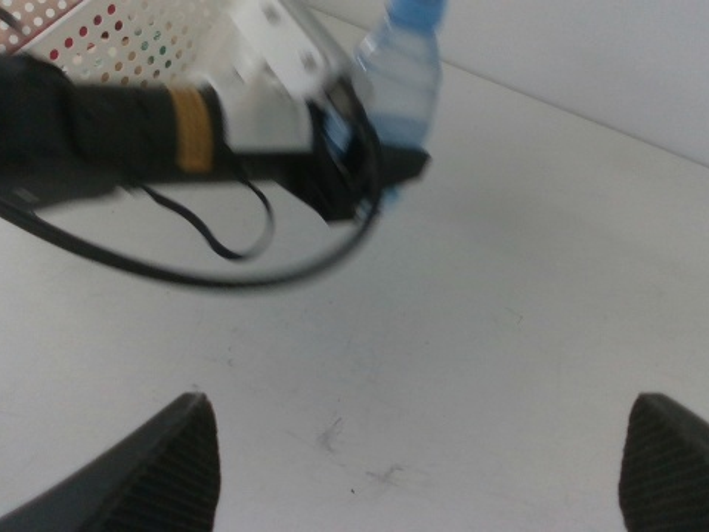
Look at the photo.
Comparing pixel (129, 209) with pixel (603, 475), the object at greater depth is pixel (129, 209).
Looking through the camera, pixel (411, 296) is about 52 centimeters away.
Of the pair pixel (384, 176) and pixel (114, 398), the one farther out is pixel (114, 398).
The z-distance from the camera to pixel (222, 192) is 59 centimeters.
In camera coordinates, pixel (545, 105) has a depth of 61 centimeters.
